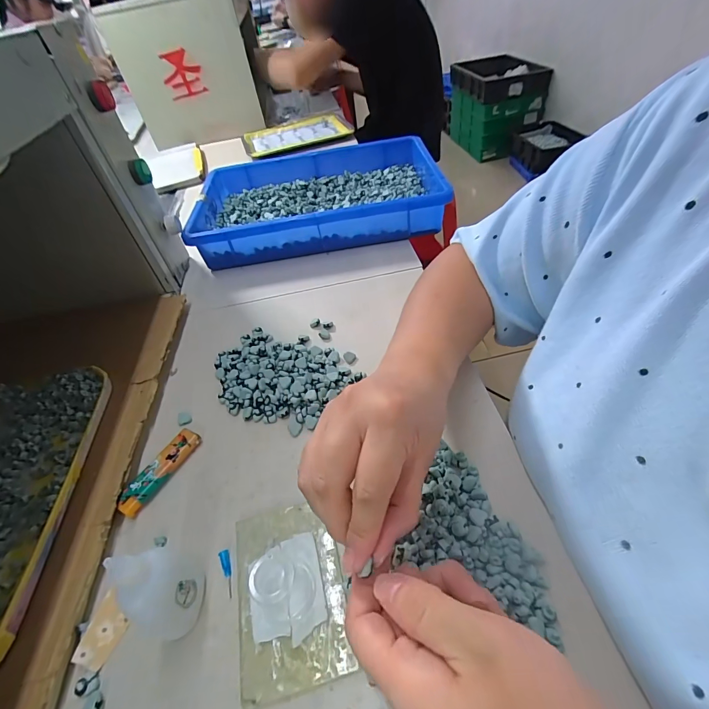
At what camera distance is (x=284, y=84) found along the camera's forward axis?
41.35 inches

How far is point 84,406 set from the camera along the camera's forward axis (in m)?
0.358

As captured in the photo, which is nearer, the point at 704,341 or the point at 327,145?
the point at 704,341

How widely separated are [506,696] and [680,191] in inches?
9.50

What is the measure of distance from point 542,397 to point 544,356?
31 mm

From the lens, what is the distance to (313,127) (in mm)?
972

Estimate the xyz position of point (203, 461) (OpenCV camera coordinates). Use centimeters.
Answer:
(-13.4, 9.5, 32.9)

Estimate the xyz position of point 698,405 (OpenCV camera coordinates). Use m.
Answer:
(0.172, 0.025, 0.185)

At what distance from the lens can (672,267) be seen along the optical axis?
19.6 cm

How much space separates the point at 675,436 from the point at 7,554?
442 millimetres

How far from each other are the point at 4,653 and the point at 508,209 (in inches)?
18.47

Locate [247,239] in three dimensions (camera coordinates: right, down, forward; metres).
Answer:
(-0.144, -0.155, 0.501)

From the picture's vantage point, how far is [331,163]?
2.152 feet

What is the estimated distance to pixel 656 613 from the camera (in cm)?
19.1

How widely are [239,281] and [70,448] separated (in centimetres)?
28.0

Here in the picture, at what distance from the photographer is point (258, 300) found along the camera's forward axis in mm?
481

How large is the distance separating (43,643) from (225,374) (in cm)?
23.2

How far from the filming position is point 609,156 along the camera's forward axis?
0.221 metres

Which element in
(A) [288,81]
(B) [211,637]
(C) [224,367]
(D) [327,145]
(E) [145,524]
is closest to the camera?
(B) [211,637]

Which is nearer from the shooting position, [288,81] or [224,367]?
[224,367]

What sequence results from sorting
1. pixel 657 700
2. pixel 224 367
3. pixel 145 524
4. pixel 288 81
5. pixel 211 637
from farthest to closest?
pixel 288 81, pixel 224 367, pixel 145 524, pixel 211 637, pixel 657 700

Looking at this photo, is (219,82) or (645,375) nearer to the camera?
(645,375)

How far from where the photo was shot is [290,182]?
0.652 metres
